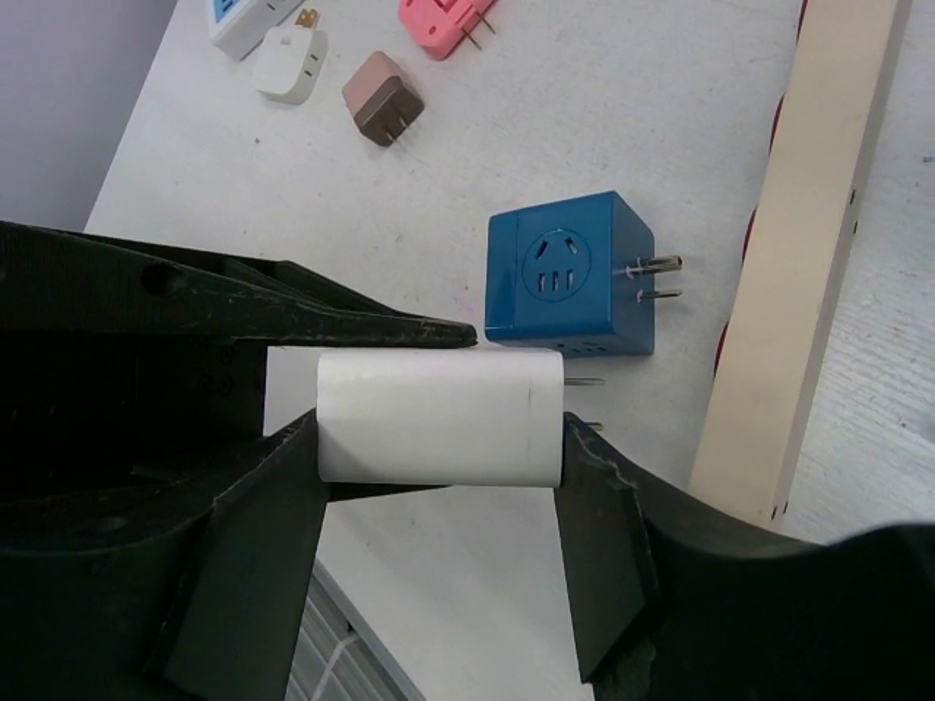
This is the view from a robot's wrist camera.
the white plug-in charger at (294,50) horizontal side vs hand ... left
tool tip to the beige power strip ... 0.197 m
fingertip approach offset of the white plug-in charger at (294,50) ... 0.381 m
